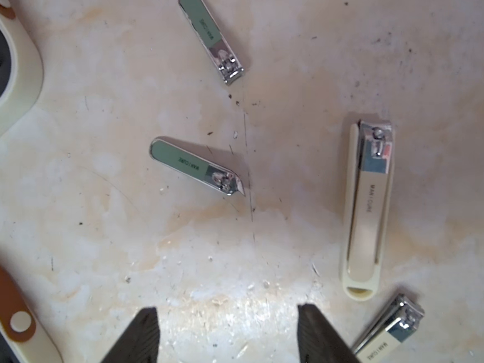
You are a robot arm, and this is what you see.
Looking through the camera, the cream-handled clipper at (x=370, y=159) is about 6 in away.
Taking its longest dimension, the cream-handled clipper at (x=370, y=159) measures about 4 in.
